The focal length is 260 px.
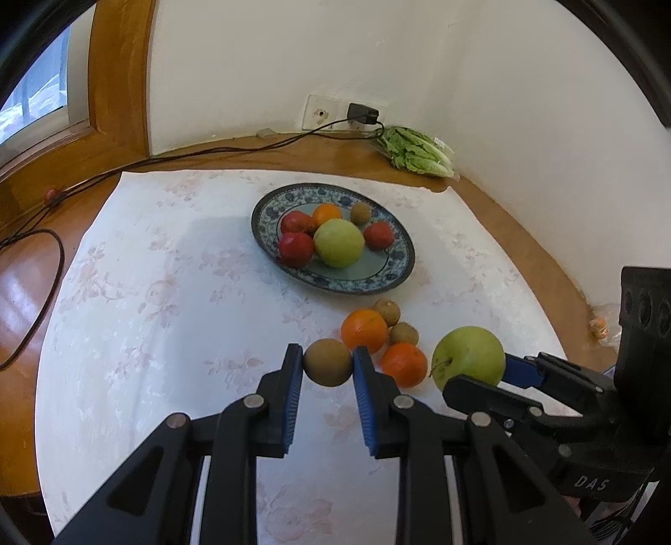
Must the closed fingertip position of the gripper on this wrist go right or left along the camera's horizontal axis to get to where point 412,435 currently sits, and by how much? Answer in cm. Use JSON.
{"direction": "right", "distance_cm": 2.6}

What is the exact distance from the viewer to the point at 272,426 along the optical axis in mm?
71

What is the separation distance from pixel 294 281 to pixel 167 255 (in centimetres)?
12.6

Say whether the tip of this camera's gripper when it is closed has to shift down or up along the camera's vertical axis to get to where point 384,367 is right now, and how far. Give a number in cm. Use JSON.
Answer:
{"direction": "down", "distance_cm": 2.4}

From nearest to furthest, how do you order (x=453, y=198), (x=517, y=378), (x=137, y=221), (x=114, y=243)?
(x=517, y=378)
(x=114, y=243)
(x=137, y=221)
(x=453, y=198)

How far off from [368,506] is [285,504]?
5.5cm

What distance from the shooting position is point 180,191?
277 mm

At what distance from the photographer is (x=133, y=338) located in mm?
154

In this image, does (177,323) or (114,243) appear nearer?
(177,323)

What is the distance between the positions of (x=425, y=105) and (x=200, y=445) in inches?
35.84

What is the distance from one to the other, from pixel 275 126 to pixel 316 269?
40.6 cm

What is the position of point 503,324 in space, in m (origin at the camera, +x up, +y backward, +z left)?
(-0.047, -0.261, -0.221)

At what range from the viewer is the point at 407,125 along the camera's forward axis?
0.68 meters

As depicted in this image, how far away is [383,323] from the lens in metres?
0.19

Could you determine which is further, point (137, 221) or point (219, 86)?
point (219, 86)

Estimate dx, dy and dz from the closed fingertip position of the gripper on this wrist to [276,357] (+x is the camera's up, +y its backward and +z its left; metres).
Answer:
(-0.017, -0.049, 0.035)

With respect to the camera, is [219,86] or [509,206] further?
[509,206]

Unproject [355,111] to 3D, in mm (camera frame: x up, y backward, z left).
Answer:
(418, -508, -71)

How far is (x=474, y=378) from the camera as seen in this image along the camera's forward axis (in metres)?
0.10

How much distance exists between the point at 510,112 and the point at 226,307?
79.2 cm

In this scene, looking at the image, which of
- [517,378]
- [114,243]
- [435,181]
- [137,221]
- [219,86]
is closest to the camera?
[517,378]

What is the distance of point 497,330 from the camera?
0.829 ft

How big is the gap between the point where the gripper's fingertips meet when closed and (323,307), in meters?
0.09

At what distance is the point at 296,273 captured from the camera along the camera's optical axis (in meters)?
0.22

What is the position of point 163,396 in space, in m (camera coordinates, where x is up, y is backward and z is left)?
(-0.074, -0.137, 0.109)

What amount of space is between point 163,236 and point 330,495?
270 millimetres

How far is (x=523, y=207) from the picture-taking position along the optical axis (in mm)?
529
